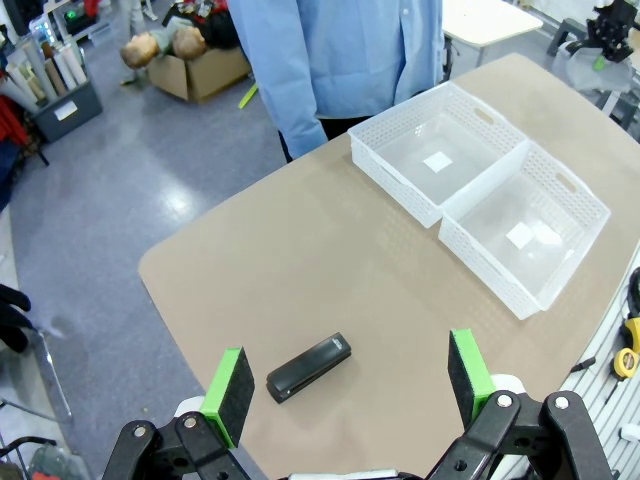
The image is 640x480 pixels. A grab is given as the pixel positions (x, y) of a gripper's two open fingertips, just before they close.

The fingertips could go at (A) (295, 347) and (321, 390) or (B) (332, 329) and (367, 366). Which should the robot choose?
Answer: A

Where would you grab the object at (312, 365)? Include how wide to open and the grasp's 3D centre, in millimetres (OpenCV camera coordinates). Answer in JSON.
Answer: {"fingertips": [[290, 347], [323, 392]], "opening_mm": 75, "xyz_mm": [-19, 160, 452]}

